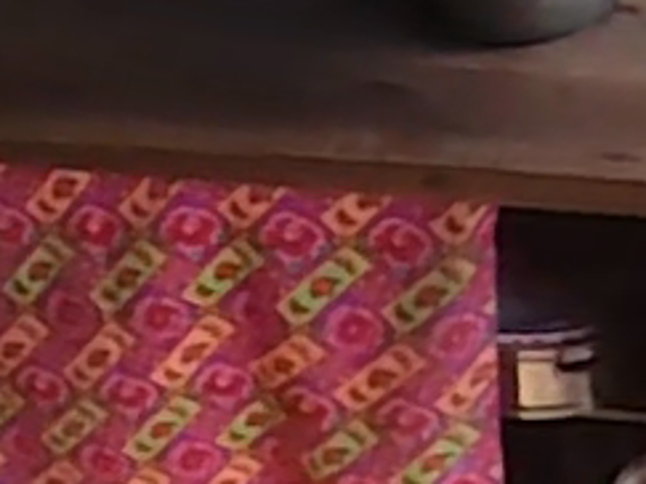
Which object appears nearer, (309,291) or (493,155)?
(493,155)

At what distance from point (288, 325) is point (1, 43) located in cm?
41.7

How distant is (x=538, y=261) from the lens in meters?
1.63

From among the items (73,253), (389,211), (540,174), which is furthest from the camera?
(73,253)

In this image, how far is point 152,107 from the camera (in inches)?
61.64

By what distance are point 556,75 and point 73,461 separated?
0.74 meters

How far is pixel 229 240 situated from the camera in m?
1.61

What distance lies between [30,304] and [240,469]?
31.6cm

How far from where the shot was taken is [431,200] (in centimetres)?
149.9

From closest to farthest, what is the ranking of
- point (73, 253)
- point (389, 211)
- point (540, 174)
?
point (540, 174) < point (389, 211) < point (73, 253)

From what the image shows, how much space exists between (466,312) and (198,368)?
317 mm

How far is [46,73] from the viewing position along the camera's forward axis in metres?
1.62

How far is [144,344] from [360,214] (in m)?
0.32

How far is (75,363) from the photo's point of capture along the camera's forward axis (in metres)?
1.77

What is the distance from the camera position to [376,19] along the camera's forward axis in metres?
1.62

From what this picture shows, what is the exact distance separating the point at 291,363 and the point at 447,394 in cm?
16.6

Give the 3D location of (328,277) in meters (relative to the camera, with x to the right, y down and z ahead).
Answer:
(0.005, 0.035, 1.601)

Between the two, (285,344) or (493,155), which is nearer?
(493,155)

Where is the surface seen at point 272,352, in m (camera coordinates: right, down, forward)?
(-0.053, 0.115, 1.685)

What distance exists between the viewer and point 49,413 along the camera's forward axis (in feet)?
5.99

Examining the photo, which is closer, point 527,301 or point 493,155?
point 493,155

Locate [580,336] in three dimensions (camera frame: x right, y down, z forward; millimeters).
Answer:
(268, 98, 1698)

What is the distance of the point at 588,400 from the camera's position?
175.6 cm
